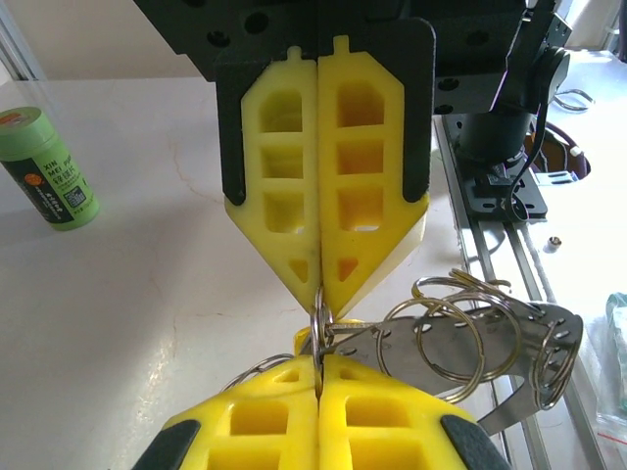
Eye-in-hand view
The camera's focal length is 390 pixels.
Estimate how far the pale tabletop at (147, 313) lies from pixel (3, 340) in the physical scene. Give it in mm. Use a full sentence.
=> From pixel (3, 340) to the pale tabletop at (147, 313) it is 109 mm.
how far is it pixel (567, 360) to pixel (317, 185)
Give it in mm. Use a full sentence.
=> A string stretched from pixel (567, 360) to pixel (317, 185) would measure 83 mm.
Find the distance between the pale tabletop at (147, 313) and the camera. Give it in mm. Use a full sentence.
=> In camera coordinates, the pale tabletop at (147, 313) has a depth of 302 mm.
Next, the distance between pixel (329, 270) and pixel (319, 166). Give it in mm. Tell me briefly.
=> Straight-line distance, pixel (329, 270) to pixel (319, 166): 25 mm.
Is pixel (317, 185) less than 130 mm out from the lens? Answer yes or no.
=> Yes
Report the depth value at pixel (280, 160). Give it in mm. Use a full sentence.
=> Seen from the camera, pixel (280, 160) lies at a depth of 96 mm.
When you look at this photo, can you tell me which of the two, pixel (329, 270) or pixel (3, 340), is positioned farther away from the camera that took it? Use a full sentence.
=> Of pixel (329, 270) and pixel (3, 340), the camera is farther from pixel (3, 340).
